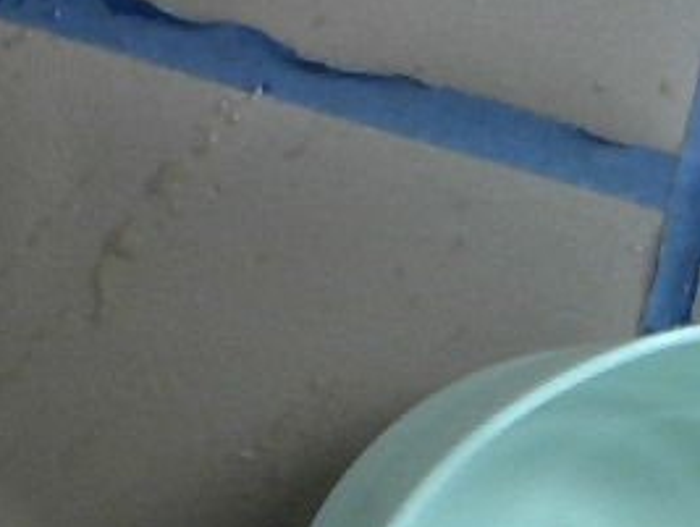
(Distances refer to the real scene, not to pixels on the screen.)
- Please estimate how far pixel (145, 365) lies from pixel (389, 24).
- approx. 2.6 inches
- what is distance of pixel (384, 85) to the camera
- approx. 7.7 inches
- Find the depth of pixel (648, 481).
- approx. 8.2 inches
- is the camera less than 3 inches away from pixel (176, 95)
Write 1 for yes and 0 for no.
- 0
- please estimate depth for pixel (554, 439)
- approx. 7.9 inches
